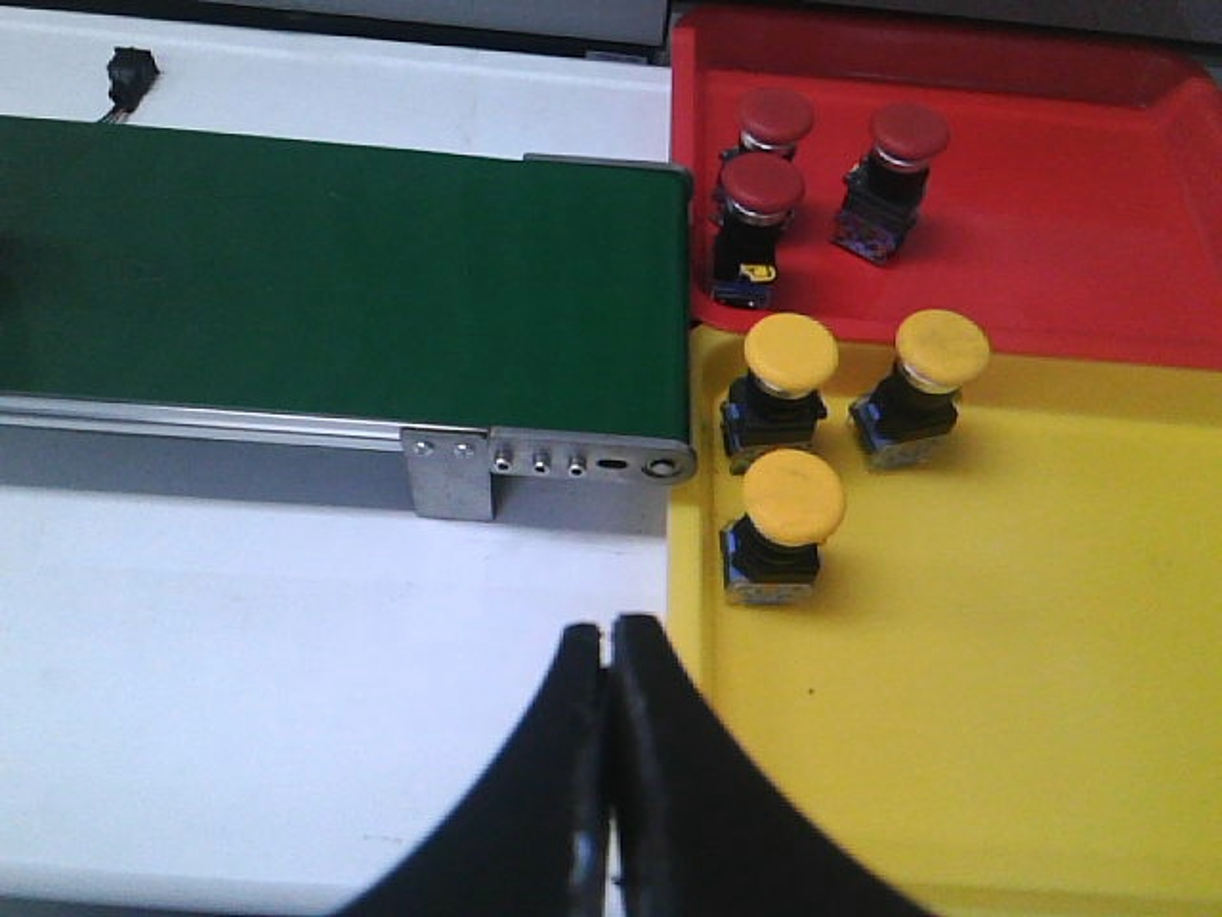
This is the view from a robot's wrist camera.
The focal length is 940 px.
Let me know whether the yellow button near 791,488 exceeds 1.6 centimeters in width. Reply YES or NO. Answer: YES
